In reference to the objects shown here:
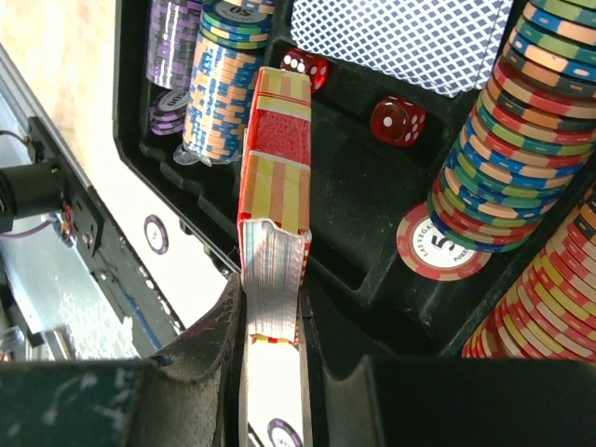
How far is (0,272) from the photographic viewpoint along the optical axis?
890mm

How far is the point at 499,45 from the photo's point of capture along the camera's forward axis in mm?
136

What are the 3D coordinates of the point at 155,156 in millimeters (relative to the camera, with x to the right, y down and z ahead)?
(-100, -47, 280)

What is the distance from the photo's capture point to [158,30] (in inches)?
8.87

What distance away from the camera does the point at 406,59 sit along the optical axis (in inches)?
6.28

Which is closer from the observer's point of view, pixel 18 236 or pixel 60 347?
pixel 18 236

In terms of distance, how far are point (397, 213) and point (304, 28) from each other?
9.7 centimetres

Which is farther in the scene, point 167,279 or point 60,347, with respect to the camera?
point 60,347

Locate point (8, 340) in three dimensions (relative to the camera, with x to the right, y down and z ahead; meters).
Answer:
(-0.790, 0.319, 1.072)

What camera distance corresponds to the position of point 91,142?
1.424 feet

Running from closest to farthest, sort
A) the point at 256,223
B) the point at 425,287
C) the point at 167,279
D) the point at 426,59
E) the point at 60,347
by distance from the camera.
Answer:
the point at 256,223, the point at 426,59, the point at 425,287, the point at 167,279, the point at 60,347

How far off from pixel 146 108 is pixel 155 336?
274mm

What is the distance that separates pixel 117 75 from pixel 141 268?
22.9 centimetres

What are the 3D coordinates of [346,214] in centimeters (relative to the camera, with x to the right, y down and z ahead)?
(2.6, -0.5, 21.7)

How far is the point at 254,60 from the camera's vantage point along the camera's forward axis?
20.6 cm

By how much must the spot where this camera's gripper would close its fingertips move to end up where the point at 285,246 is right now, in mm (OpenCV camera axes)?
(3, -15, -37)

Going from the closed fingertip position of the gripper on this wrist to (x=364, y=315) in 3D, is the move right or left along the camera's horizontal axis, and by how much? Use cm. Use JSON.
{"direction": "right", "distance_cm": 4.0}

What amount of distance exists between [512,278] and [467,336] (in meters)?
0.03

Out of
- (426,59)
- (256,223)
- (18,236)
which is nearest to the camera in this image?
(256,223)

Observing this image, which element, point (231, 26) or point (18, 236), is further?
point (18, 236)

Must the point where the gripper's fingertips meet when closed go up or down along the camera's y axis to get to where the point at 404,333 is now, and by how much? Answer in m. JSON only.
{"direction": "down", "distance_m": 0.032}

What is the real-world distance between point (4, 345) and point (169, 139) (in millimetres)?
1140

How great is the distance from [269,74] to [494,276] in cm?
12.2

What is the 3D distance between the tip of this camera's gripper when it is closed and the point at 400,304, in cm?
7.7

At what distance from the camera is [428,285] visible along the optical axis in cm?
18.9

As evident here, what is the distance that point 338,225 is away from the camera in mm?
223

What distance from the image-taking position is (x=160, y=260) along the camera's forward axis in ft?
1.30
